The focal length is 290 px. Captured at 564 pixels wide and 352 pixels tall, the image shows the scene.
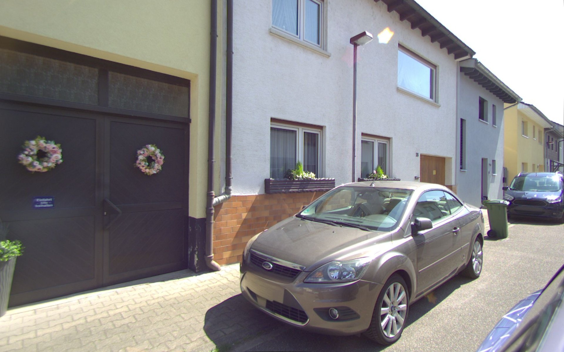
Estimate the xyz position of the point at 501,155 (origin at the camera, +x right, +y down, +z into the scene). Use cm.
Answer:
(1218, -88, 1592)

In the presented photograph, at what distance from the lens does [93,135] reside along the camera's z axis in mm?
3853

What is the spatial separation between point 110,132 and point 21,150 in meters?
0.96

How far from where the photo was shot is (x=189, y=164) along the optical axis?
4690mm

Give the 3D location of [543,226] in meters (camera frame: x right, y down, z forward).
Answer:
(8.16, 1.59, 8.97)

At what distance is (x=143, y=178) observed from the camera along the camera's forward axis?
4.24 meters

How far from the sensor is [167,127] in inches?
176

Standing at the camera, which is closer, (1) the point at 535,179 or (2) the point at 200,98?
(2) the point at 200,98

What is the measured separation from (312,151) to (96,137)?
4.35 metres

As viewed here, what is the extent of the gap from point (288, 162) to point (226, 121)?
194 centimetres

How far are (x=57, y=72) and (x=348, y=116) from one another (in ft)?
18.2

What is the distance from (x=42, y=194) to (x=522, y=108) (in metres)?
24.4

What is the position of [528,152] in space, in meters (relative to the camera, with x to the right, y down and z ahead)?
(16.95, -1.29, 19.78)

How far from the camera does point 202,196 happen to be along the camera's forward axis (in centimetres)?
459

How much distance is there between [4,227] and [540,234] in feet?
35.4

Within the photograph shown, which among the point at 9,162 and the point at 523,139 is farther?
the point at 523,139

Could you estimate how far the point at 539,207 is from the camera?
981 cm

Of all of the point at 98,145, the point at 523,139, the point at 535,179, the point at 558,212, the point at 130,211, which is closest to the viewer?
the point at 98,145

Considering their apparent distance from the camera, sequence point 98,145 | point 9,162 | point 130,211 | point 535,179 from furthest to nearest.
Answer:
point 535,179 > point 130,211 > point 98,145 > point 9,162

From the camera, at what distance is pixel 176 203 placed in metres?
4.55

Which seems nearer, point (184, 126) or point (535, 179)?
point (184, 126)

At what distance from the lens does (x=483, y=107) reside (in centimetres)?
1467

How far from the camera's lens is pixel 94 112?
12.6 feet
